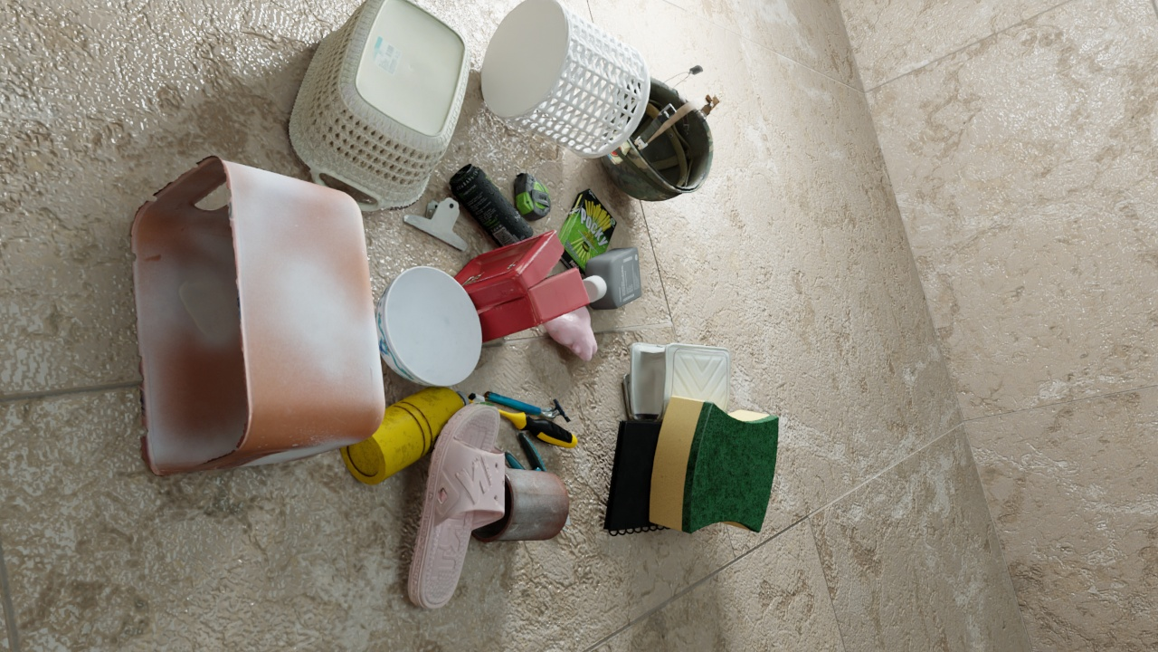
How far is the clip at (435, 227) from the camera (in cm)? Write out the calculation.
Opposite edges: (404, 215), (467, 247)
Actual size parallel to the image plane ≈ 9.5 cm
Size in the image = √((467 − 404)² + (247 − 215)²) = 71 px
Focal length ≈ 830 px
Distance from the camera = focal length × actual size / size in the image = 830 × 9.5 / 71 = 111.1 cm
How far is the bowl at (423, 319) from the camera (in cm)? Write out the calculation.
Opposite edges: (427, 266), (427, 386)
Actual size parallel to the image plane ≈ 14.3 cm
Size in the image = 386 − 266 = 120 px
Distance from the camera = focal length × actual size / size in the image = 830 × 14.3 / 120 = 98.9 cm
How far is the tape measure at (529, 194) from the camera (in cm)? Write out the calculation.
Opposite edges: (530, 174), (531, 222)
Actual size parallel to the image plane ≈ 7.2 cm
Size in the image = √((531 − 530)² + (222 − 174)²) = 48 px
Distance from the camera = focal length × actual size / size in the image = 830 × 7.2 / 48 = 124.5 cm
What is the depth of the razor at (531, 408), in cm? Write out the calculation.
Opposite edges: (482, 396), (565, 411)
Actual size parallel to the image plane ≈ 11.5 cm
Size in the image = √((565 − 482)² + (411 − 396)²) = 84 px
Distance from the camera = focal length × actual size / size in the image = 830 × 11.5 / 84 = 113.6 cm
